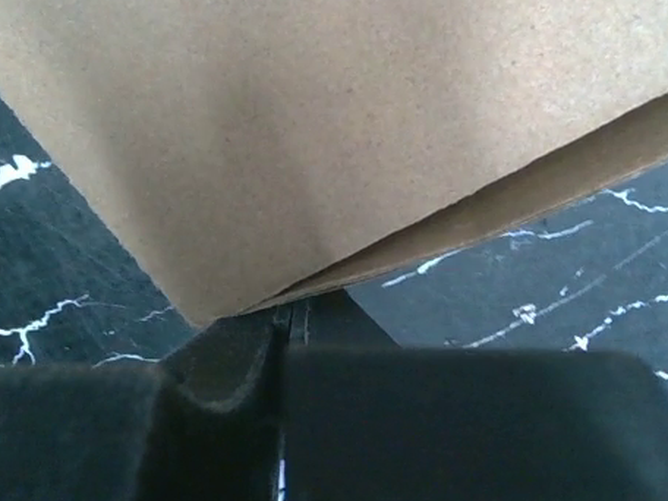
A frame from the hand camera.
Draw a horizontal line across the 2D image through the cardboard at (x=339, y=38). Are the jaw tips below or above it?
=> In the 2D image, the jaw tips are below the cardboard at (x=339, y=38).
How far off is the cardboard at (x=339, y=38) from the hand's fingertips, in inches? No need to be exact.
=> That's about 3 inches.
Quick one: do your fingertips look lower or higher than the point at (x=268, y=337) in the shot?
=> The fingertips are higher in the shot.
